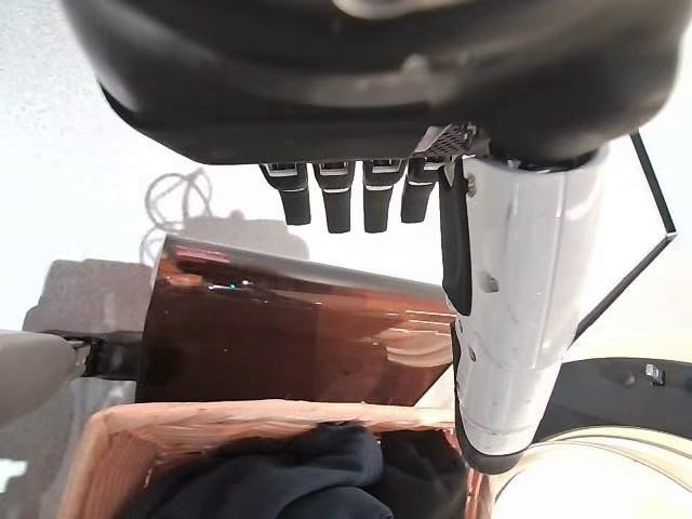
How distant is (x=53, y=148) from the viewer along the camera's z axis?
1.294 feet

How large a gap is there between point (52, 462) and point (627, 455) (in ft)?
1.75

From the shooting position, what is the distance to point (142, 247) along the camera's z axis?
0.42 metres

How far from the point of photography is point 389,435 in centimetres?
21.5

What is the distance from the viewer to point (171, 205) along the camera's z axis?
43.6 centimetres

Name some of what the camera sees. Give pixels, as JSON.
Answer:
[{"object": "brown box", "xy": [292, 335]}]

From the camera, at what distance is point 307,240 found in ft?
1.63

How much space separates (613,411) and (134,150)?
0.56 metres

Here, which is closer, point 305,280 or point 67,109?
point 305,280

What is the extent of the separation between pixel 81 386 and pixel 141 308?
0.10 metres

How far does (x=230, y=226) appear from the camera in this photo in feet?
1.51

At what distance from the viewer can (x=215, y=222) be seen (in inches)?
17.90

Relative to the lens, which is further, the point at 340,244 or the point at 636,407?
the point at 340,244

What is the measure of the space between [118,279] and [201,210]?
0.12 m

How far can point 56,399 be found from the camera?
0.37 metres

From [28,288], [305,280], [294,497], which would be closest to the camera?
[294,497]

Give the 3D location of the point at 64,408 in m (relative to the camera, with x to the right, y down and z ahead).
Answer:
(-0.318, 0.166, 0.376)

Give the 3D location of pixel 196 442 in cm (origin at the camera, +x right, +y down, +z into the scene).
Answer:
(-8.9, 10.4, 19.3)
